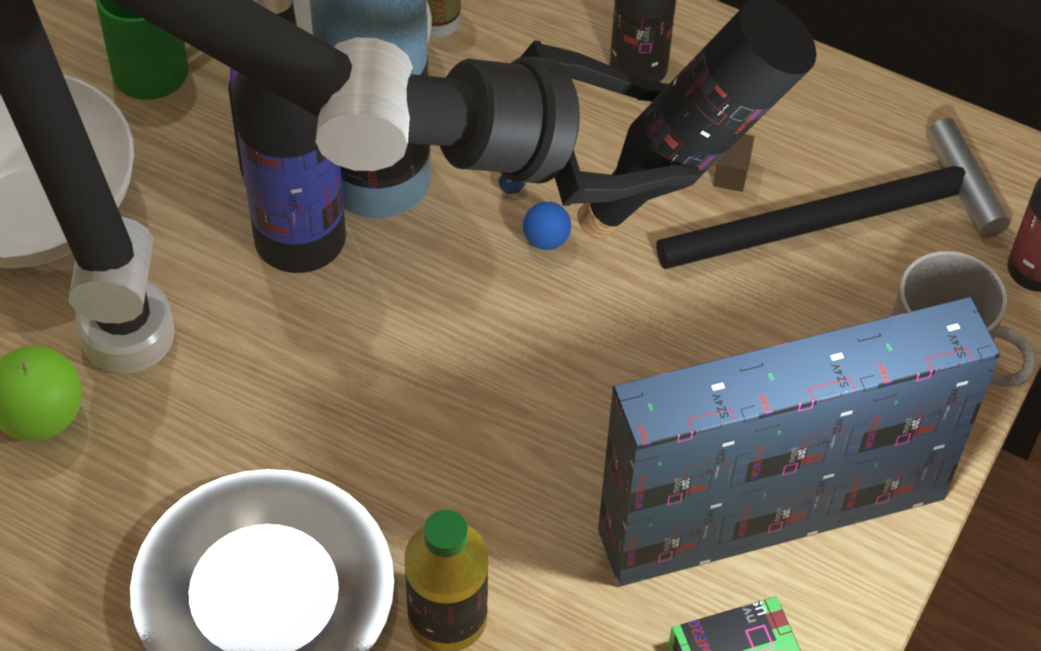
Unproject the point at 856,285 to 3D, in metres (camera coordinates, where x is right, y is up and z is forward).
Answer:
(0.275, 0.033, 1.701)

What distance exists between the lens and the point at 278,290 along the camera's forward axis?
1.69 metres

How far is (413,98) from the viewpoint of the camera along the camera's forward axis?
1.29 metres

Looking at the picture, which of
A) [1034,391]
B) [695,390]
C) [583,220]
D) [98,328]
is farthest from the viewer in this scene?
[1034,391]

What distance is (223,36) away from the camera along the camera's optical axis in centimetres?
125.6

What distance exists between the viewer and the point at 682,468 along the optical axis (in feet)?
4.65

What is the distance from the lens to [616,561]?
1.53m

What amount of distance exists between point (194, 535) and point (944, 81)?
106.1 cm

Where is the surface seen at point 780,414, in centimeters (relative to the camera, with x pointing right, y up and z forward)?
(17.4, -6.0, 139.7)

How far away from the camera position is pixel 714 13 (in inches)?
73.38

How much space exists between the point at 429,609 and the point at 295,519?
156 mm

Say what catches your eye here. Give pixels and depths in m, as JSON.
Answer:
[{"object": "plate", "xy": [263, 569], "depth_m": 1.542}, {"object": "hammer", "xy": [855, 206], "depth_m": 1.716}]

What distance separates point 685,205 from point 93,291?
50.0 centimetres

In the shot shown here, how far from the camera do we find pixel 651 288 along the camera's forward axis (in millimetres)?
1695

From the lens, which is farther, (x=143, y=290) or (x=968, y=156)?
(x=968, y=156)

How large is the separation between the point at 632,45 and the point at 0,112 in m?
0.53

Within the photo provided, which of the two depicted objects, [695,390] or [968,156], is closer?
[695,390]

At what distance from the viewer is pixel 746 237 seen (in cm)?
169.9
